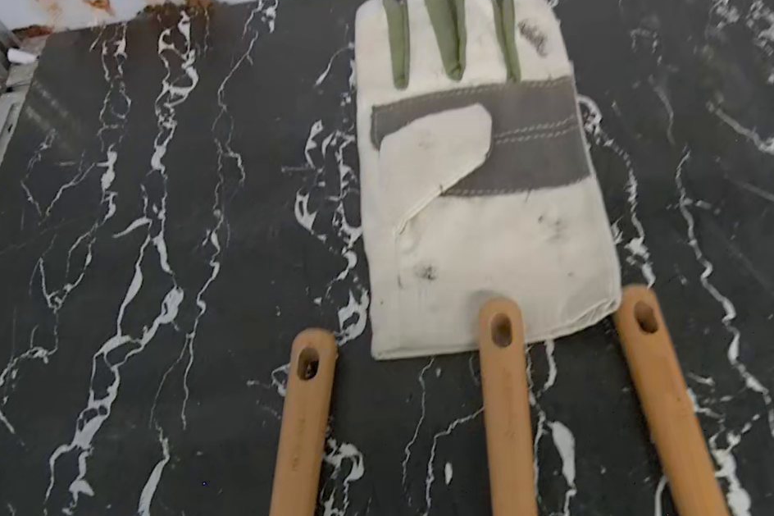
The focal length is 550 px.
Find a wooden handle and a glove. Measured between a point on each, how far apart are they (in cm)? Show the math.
Wooden handle: pixel (295, 485), depth ≈ 23.7 cm
Glove: pixel (481, 201), depth ≈ 30.3 cm
Difference in the image plane ≈ 15.0 cm
Depth difference = 30.3 - 23.7 = 6.6 cm
Straight-line distance = √(difference in the image plane² + depth difference²) = √(15.0² + 6.6²) = 16.4 cm
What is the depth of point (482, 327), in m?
0.255
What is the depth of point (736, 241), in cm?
28.2
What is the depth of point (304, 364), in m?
0.265
